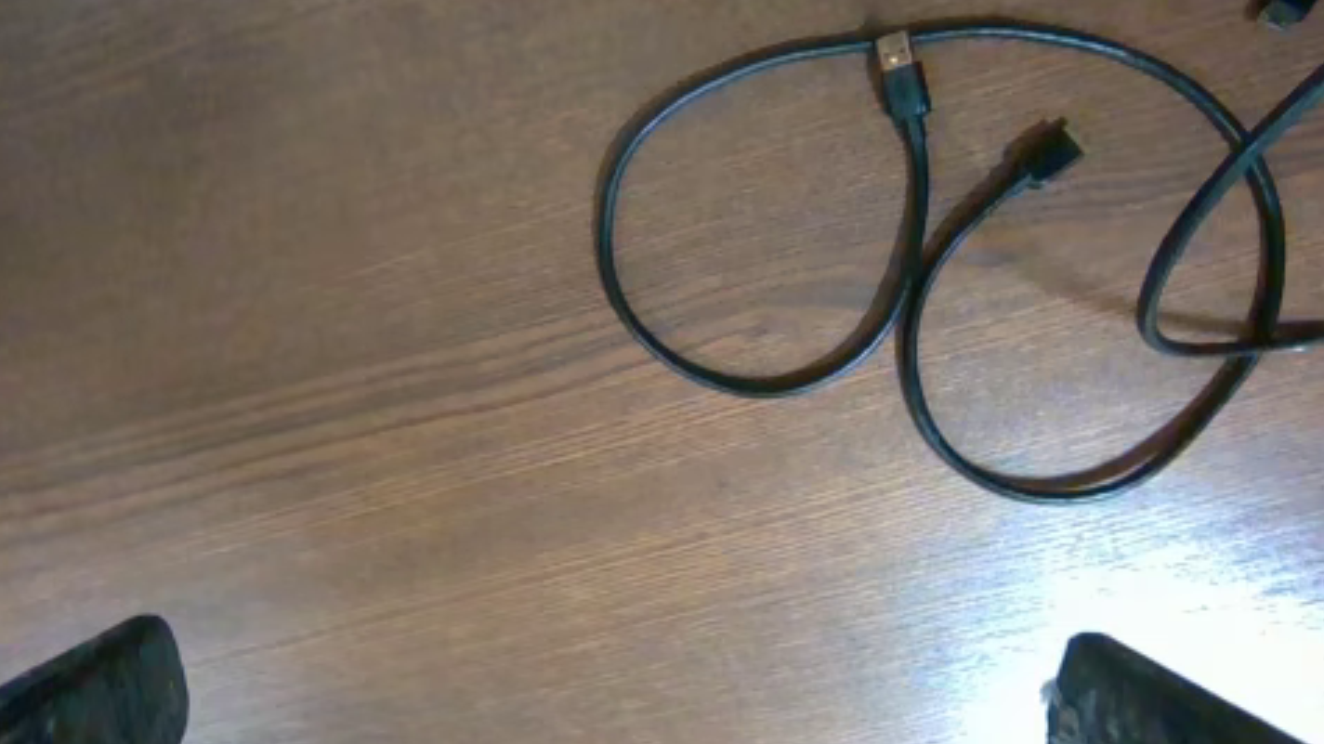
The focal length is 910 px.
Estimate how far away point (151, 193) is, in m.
0.377
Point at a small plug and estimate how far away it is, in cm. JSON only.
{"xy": [901, 73], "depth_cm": 34.0}
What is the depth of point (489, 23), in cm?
36.3
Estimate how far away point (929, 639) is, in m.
0.360
